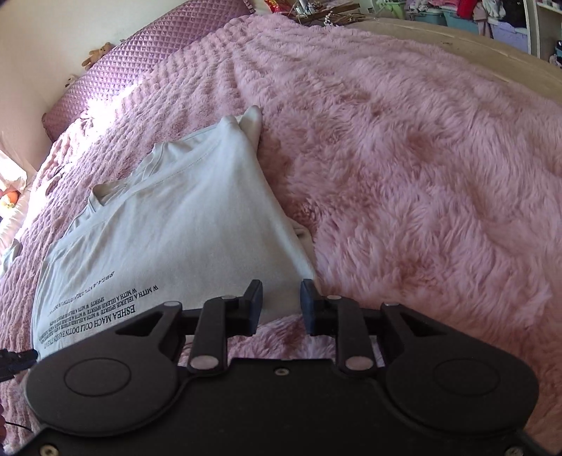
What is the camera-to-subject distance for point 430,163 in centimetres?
13.8

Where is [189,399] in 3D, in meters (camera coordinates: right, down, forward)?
(-0.020, 0.036, 0.044)

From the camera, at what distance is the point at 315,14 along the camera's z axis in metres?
1.01

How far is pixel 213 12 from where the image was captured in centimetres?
134.1

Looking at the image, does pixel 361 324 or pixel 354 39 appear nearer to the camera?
pixel 361 324

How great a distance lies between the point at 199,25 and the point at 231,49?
2.170 feet

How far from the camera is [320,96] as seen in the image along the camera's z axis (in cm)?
25.2

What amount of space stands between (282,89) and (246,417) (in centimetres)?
34.7

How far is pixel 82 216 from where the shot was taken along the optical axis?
395 mm

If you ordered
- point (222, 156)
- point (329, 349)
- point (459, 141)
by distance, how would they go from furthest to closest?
point (222, 156) → point (459, 141) → point (329, 349)

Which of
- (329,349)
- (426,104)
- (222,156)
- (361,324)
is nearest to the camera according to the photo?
(361,324)

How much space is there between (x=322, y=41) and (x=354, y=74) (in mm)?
319

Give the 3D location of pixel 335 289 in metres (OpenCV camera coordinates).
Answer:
(0.026, 0.031, 0.127)

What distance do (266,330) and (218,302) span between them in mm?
50

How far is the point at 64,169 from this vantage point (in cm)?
109.7

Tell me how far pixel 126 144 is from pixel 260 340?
670mm

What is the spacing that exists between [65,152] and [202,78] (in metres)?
1.31

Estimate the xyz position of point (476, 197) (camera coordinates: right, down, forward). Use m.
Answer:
(0.105, -0.016, 0.113)

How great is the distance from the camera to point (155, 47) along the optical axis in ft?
4.57

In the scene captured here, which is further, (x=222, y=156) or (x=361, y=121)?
(x=222, y=156)

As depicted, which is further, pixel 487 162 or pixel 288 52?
pixel 288 52

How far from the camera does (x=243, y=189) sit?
0.19 m

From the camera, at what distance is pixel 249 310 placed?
0.09 metres
